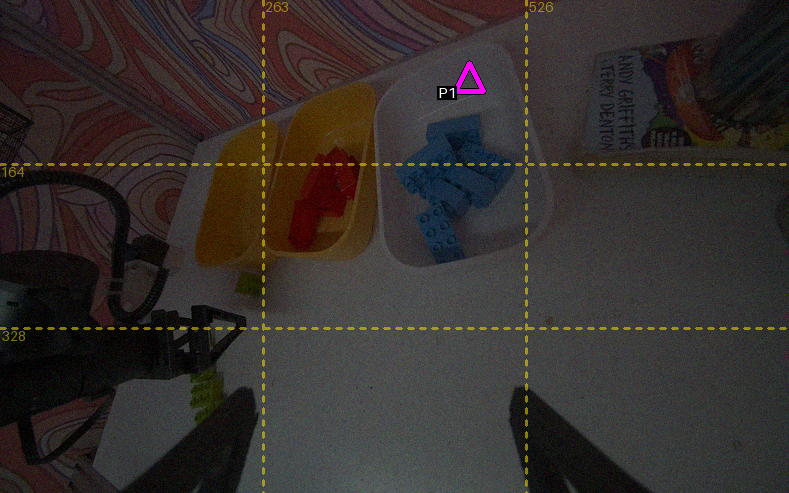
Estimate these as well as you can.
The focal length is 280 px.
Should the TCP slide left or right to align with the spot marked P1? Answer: right
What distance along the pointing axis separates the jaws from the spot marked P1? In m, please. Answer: 0.336
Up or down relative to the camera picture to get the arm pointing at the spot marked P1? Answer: up
